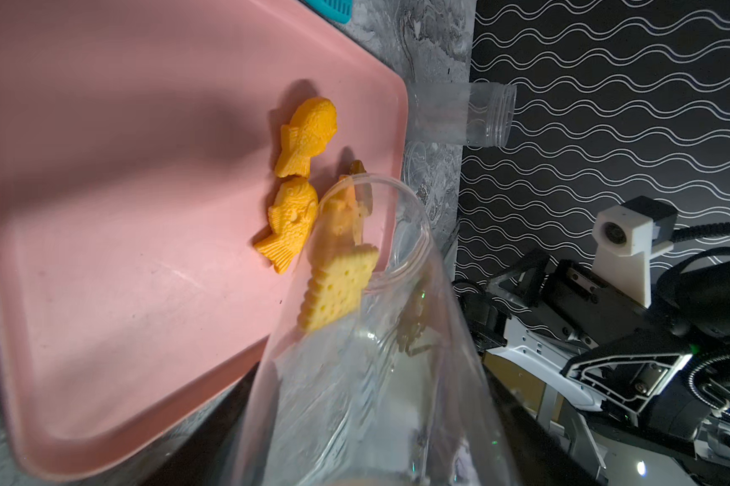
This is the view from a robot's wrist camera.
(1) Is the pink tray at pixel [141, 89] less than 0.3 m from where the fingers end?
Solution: Yes.
